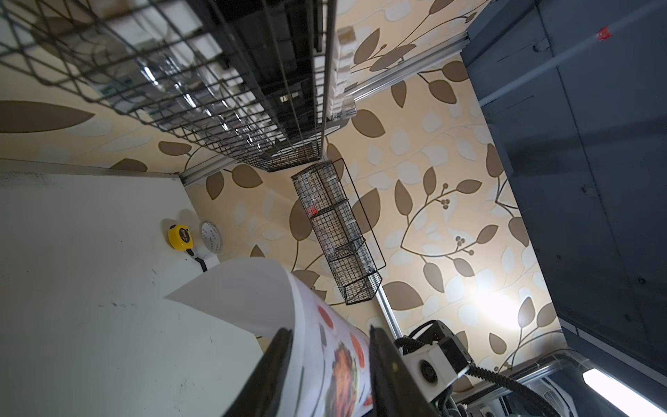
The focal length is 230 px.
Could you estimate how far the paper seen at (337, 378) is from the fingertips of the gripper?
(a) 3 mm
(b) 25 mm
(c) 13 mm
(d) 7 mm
b
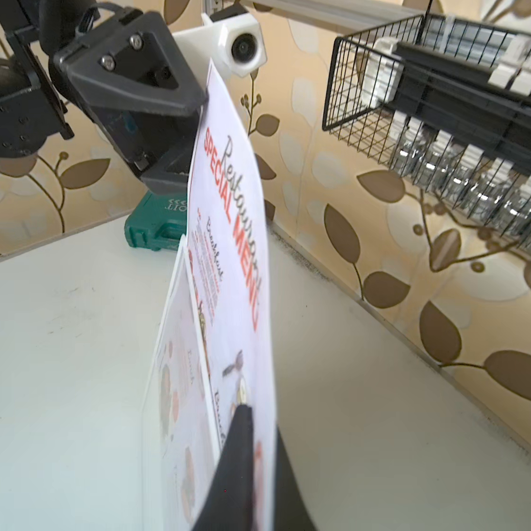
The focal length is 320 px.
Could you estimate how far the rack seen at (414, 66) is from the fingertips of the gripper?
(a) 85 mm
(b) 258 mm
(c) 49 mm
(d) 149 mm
b
